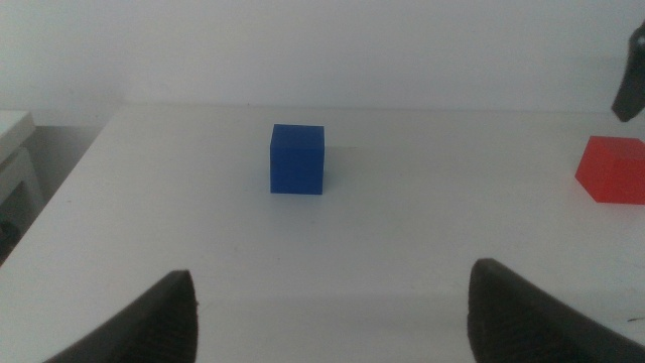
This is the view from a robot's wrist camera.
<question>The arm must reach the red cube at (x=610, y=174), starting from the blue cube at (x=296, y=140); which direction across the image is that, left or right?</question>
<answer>right</answer>
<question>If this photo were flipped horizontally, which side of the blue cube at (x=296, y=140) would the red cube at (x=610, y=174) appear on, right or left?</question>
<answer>left</answer>
